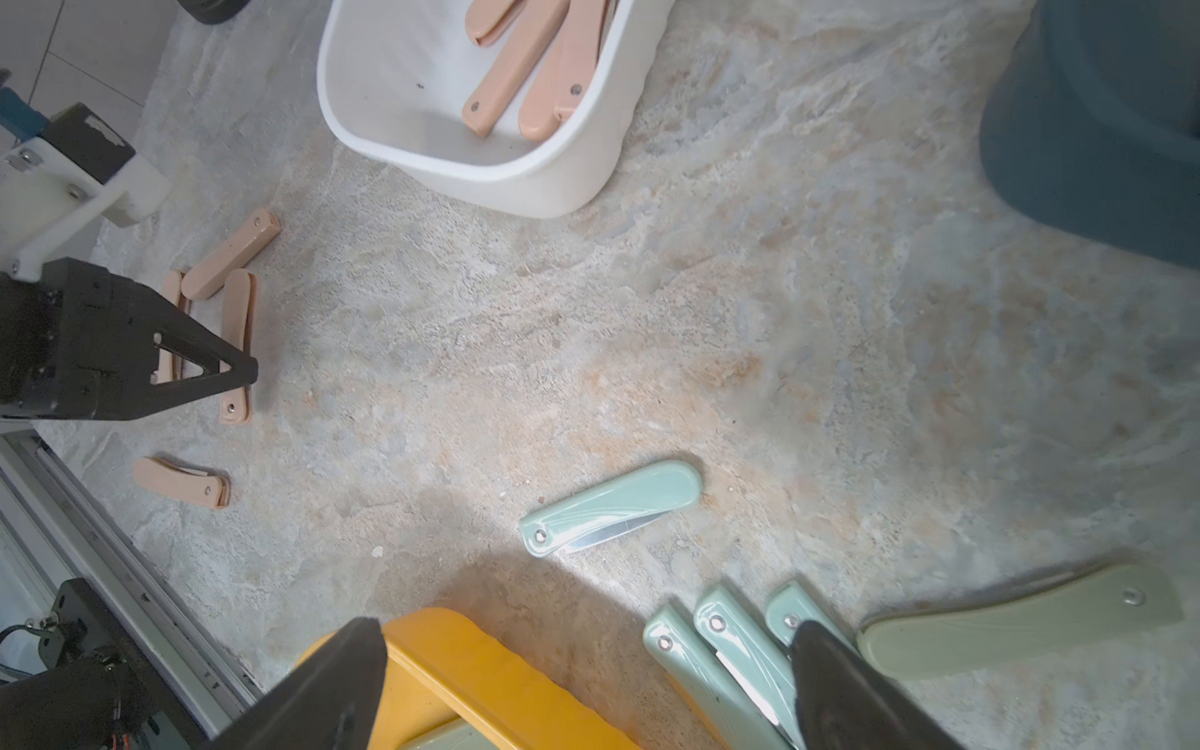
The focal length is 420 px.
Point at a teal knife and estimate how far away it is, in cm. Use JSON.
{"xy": [635, 498], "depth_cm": 21.2}
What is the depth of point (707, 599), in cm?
19.8
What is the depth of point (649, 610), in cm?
21.5
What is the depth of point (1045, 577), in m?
0.167
